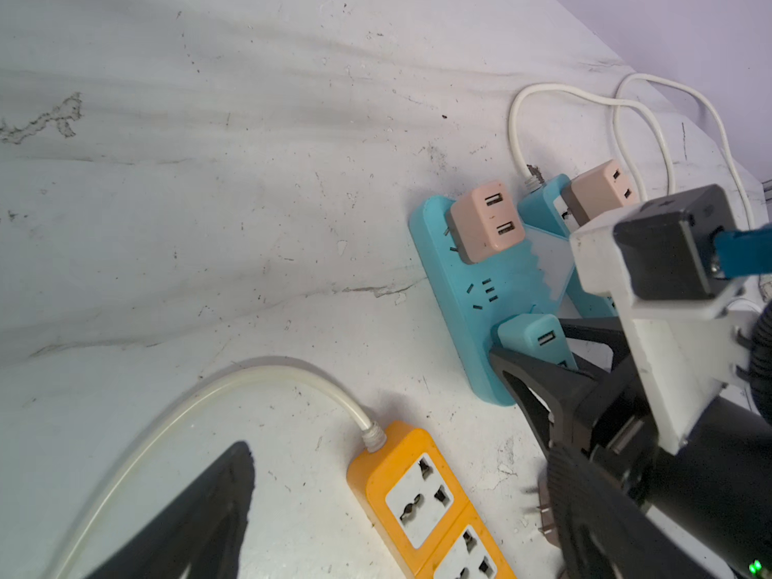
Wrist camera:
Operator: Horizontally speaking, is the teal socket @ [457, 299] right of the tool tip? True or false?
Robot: True.
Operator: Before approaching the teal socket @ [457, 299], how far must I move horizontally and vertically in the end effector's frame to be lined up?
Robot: It's 1.5 inches to the right and 1.5 inches down in the gripper's frame.
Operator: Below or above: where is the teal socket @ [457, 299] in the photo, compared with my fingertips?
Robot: The teal socket @ [457, 299] appears above the fingertips in the photo.
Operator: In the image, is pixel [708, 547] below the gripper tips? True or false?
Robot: True.
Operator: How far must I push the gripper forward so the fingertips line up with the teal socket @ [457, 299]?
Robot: The teal socket @ [457, 299] is 5.6 inches ahead.
